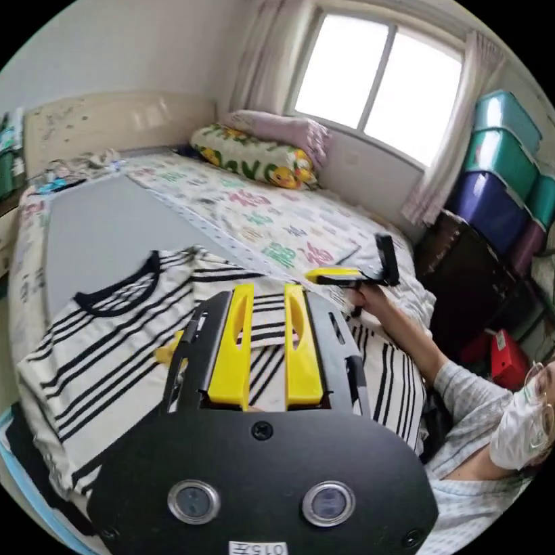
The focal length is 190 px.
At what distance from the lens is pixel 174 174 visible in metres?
1.297

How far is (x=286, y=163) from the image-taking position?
59.53 inches

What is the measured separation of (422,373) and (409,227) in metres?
1.997

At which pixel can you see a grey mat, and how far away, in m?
[109,228], 0.604 m

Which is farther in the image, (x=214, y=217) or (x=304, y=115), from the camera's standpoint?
(x=304, y=115)

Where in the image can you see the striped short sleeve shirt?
(122, 350)

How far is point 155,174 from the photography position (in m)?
1.238

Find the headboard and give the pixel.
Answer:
(109,120)

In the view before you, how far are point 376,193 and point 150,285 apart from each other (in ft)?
7.780

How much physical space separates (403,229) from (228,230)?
209.1 cm

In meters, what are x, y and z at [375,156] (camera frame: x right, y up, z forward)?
(1.145, 1.391, 1.791)

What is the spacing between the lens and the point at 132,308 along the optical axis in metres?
0.402

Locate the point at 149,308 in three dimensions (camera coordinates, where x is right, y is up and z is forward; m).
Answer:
(-0.330, -0.079, 0.420)

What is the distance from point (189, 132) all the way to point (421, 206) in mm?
3171

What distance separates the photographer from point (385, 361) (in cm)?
49.8

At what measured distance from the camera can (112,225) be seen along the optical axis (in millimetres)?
623

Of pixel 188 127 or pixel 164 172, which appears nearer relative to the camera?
pixel 164 172

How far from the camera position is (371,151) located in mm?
1782

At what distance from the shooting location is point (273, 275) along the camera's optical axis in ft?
2.190

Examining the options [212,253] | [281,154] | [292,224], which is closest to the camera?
[212,253]
